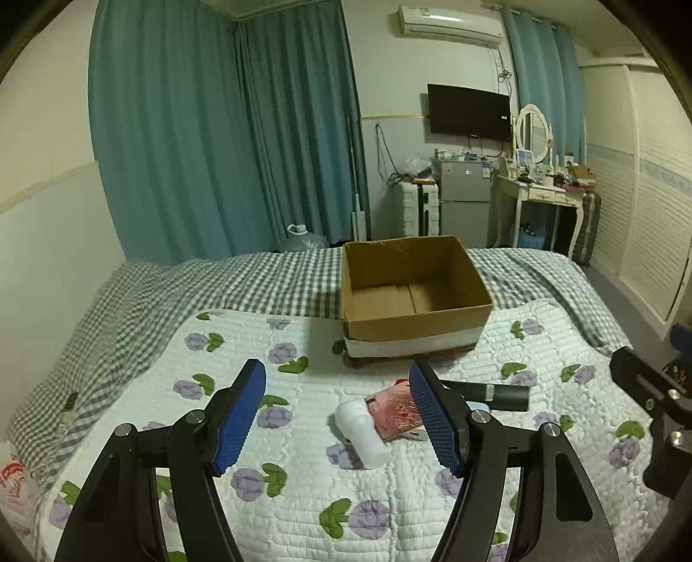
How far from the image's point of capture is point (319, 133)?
186.6cm

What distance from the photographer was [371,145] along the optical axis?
1.866m

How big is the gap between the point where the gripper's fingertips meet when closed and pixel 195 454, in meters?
0.084

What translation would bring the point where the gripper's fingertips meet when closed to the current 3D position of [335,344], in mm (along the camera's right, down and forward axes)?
(1, 46, 305)

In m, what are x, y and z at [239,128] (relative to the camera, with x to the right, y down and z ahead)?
(-0.738, -1.292, 1.666)

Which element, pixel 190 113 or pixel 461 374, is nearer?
pixel 461 374

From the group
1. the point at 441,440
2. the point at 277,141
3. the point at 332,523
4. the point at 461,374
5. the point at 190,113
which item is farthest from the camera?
the point at 277,141

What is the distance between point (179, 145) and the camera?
3.484ft

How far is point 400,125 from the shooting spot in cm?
173.1

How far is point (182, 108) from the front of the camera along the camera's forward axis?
1.009 meters

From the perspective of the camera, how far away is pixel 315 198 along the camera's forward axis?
2.191 m

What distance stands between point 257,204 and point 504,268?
1.970m

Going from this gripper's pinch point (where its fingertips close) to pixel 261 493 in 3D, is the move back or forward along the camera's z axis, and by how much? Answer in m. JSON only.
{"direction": "forward", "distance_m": 0.089}

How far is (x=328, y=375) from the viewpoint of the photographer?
0.390 m

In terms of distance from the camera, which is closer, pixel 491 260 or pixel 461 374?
pixel 461 374

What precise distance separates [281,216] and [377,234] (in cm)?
86.9

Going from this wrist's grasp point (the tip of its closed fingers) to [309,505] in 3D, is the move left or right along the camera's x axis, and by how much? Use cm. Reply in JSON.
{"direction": "left", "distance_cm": 2.6}

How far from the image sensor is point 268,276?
0.611 metres

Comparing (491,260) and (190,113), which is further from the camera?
(190,113)

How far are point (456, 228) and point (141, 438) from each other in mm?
2005

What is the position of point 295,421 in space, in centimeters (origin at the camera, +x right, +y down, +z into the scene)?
(-5.2, 16.6, 32.2)

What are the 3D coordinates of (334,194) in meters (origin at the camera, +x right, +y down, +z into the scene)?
(-0.002, -0.860, 2.163)

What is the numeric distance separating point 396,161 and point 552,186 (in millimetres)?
1303

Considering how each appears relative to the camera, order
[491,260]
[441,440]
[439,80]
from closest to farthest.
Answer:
[441,440] < [491,260] < [439,80]

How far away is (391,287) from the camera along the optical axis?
1.701 ft

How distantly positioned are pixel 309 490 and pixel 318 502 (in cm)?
1.9

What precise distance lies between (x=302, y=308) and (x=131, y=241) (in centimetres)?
89.6
